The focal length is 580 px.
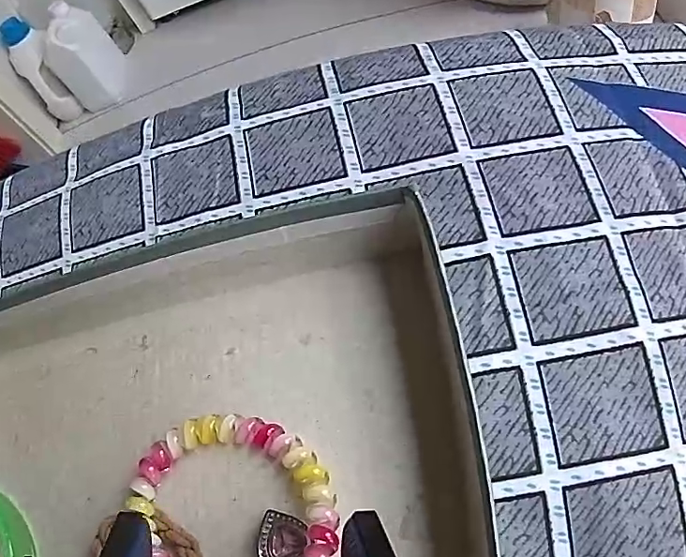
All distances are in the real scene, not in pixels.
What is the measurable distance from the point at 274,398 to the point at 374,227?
0.208ft

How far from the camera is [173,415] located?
18.7 centimetres

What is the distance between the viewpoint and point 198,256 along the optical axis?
18.6cm

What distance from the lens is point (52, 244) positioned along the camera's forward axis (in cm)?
23.7

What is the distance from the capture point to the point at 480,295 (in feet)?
0.612

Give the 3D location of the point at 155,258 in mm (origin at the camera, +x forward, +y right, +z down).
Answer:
(184, -62, -8)

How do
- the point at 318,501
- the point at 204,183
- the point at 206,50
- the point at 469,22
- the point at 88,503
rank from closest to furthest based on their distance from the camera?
the point at 318,501
the point at 88,503
the point at 204,183
the point at 469,22
the point at 206,50

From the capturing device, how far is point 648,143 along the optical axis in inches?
7.85

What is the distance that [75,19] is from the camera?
40.28 inches

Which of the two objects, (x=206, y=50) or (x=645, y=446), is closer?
(x=645, y=446)

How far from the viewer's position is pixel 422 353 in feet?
0.588

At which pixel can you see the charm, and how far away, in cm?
[281, 542], 15.4 cm

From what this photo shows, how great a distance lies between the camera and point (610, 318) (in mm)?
173

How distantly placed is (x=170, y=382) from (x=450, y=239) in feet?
0.359

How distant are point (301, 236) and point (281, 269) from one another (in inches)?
0.72

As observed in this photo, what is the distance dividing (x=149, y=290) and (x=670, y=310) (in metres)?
0.180

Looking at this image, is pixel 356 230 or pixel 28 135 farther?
pixel 28 135

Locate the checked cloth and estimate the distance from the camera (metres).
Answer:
[633, 306], 0.173 metres

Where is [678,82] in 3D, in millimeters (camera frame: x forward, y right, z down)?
(209, 147, -90)

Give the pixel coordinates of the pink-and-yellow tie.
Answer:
[231,433]
